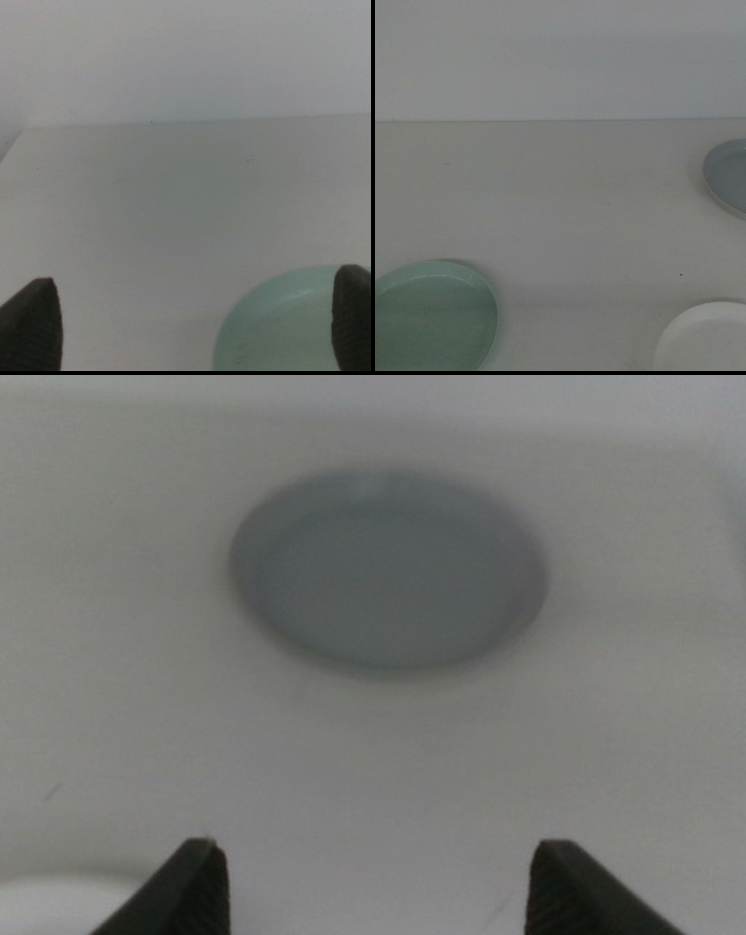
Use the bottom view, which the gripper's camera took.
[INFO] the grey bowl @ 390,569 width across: 18.4 cm
